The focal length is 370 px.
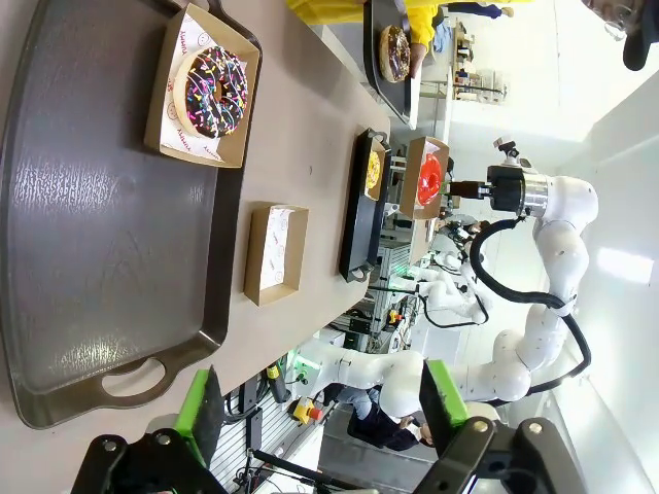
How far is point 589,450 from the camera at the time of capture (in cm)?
216.1

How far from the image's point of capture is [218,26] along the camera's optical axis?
1.052ft

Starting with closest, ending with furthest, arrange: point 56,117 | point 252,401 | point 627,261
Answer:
1. point 56,117
2. point 252,401
3. point 627,261

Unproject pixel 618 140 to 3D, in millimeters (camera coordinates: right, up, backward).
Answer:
(2839, 1093, -2751)

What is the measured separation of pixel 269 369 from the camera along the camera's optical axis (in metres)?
0.930

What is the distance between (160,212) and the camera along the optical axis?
1.128 feet

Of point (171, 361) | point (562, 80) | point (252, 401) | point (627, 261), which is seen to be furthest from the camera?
point (562, 80)

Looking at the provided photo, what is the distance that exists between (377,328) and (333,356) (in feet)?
5.719

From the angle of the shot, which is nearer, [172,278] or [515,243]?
[172,278]

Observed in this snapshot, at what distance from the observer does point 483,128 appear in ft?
13.137

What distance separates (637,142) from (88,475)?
3.758 meters

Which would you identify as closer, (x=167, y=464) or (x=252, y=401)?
(x=167, y=464)

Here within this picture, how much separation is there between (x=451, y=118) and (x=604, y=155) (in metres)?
1.833

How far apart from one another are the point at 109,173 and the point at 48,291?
0.369 ft

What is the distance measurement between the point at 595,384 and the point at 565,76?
11.148ft

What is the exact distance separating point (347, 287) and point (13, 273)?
0.853 metres

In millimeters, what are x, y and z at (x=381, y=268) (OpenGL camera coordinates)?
(390, -121, -2742)

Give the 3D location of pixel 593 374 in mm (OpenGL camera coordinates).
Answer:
(2318, -1071, -2558)

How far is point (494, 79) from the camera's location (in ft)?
12.894

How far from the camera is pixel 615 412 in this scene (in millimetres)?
2020

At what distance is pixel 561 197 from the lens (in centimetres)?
60.0

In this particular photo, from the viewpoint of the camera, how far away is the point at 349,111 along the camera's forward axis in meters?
0.789

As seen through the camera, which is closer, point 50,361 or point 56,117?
point 56,117
